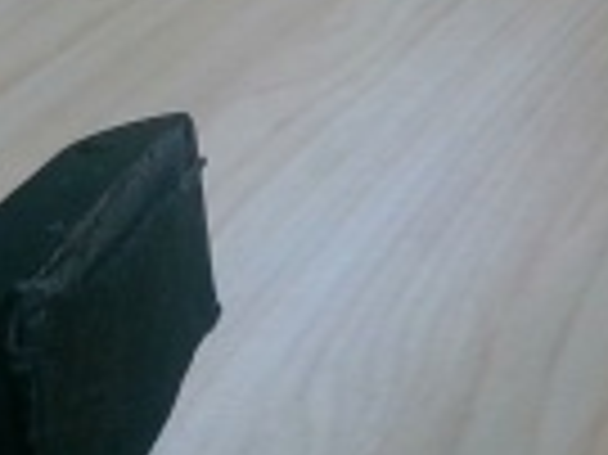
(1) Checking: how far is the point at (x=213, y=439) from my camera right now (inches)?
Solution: around 9.3 inches
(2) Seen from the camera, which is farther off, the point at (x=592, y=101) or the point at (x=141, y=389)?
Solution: the point at (x=592, y=101)
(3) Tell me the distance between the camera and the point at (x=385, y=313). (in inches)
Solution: around 9.7 inches
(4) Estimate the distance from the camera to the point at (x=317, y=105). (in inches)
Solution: around 11.0 inches
